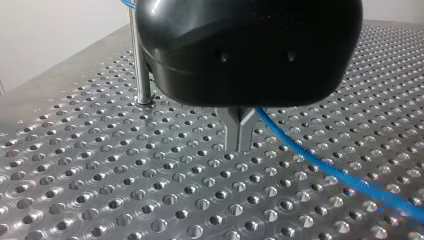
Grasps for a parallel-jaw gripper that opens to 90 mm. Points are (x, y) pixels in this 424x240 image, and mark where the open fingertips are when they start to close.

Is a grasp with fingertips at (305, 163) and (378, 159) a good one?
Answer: No

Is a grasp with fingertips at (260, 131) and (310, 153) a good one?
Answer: Yes

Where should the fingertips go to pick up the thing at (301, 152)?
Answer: [[253, 147], [313, 154]]

